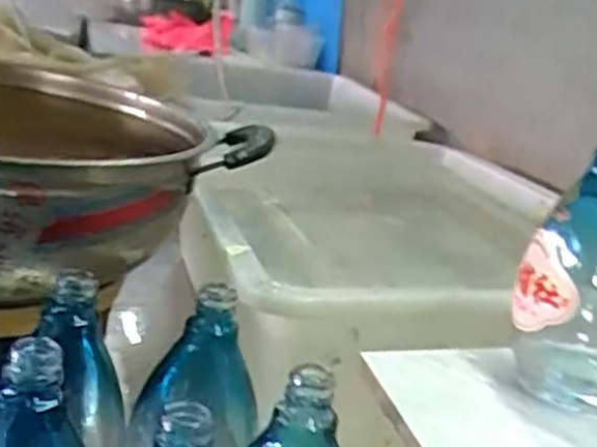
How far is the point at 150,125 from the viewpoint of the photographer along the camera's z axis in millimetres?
792

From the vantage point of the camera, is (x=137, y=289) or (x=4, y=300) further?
(x=137, y=289)

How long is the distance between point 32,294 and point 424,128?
90.4cm

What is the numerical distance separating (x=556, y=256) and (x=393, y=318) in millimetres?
139

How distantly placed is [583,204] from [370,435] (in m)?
0.245

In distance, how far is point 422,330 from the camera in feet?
1.653

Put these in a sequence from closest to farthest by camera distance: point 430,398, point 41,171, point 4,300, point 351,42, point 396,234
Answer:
point 430,398 < point 41,171 < point 4,300 < point 396,234 < point 351,42

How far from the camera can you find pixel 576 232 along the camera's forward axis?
380mm

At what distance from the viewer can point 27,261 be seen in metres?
0.475

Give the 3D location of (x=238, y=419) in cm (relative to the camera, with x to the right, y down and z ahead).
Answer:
(-3.6, 12.0, 48.2)

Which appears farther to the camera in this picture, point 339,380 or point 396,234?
point 396,234

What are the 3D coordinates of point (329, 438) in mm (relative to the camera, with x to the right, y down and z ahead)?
(14, 100, 364)

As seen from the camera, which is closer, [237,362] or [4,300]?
[237,362]

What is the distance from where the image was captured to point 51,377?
1.081 ft

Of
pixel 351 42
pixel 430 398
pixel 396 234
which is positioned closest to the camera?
pixel 430 398

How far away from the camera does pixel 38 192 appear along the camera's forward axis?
466 mm

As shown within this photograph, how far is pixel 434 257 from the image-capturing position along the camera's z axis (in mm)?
854

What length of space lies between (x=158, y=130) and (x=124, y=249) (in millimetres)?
287

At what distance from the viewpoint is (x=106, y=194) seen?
499 millimetres

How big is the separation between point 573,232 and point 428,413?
113mm

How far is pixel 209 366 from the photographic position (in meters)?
0.457

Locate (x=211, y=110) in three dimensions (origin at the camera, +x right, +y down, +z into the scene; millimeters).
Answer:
(-120, -157, 1092)

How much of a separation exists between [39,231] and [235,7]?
7.402 ft
